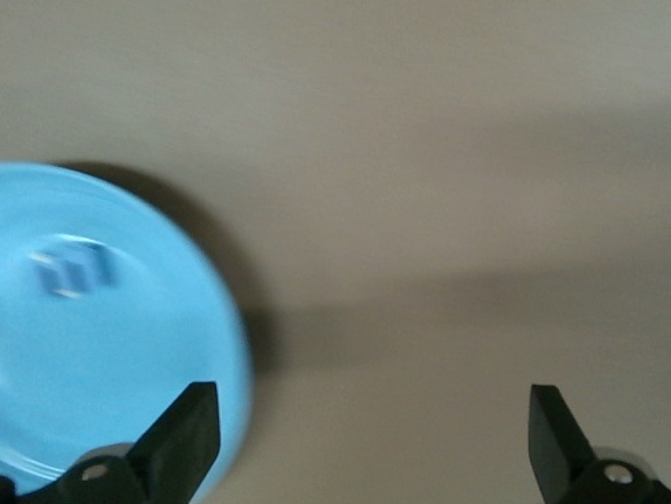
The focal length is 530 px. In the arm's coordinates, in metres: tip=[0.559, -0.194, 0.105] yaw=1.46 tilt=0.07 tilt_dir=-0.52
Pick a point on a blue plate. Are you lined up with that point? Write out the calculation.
Blue plate: at (99, 311)
Spot straight below the gripper: (392, 301)
Gap right in the picture ≈ -0.155 m
Gap up in the picture ≈ -0.002 m
Picture right, in the arm's axes = (cos(yaw), sin(yaw)) = (cos(1.46), sin(1.46)) = (0.111, 0.994)
Picture up, in the arm's axes = (-sin(yaw), cos(yaw)) = (-0.994, 0.111)
Move = gap right · picture right + gap up · picture up = -0.155 · (0.111, 0.994) + (-0.002) · (-0.994, 0.111) = (-0.015, -0.154) m
New position = tip + move = (0.559, -0.194) + (-0.015, -0.154) = (0.544, -0.348) m
Distance to move = √((-0.015)² + (-0.154)²) = 0.155 m
Lined up (within 0.02 m)? 0.155 ≥ 0.02, so no
